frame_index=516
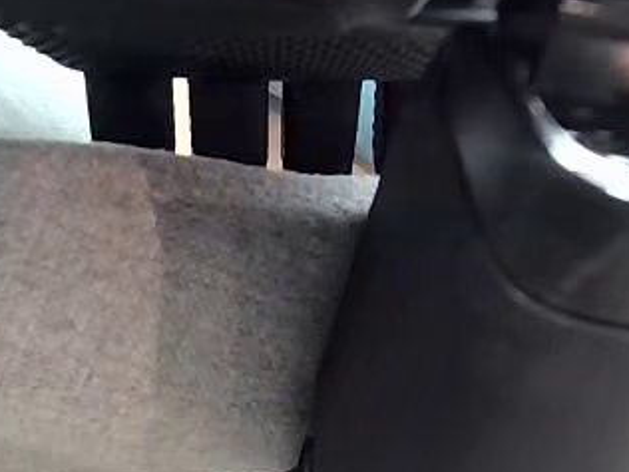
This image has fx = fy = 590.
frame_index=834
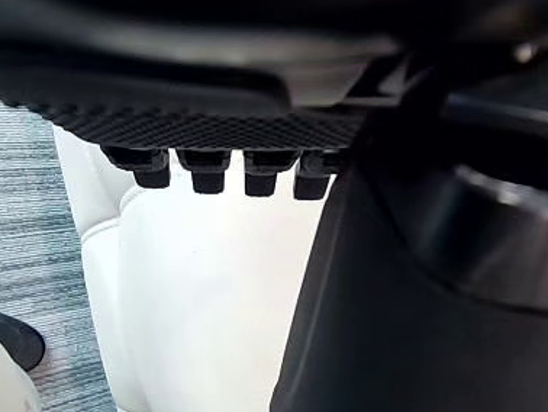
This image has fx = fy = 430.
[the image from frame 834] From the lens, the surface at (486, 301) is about 4 cm away.
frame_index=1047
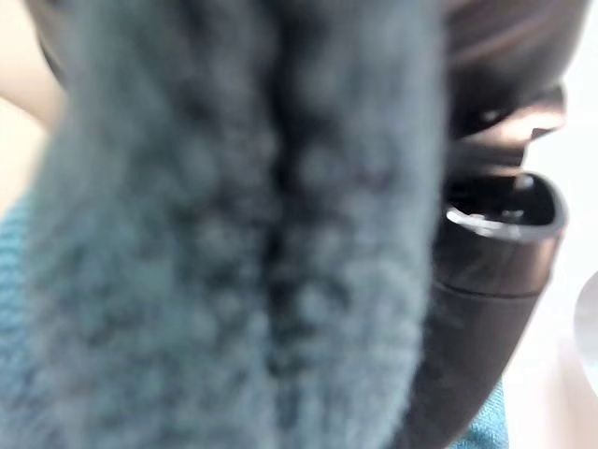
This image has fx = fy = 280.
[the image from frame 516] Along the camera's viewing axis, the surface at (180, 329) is 7 cm out.
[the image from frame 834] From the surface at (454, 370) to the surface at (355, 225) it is 2 cm.
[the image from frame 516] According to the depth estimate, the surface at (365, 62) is 7 cm from the camera.
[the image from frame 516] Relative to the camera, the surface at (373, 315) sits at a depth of 6 cm.
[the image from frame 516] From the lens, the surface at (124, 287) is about 7 cm away.
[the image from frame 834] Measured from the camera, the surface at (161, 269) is 30 cm away.
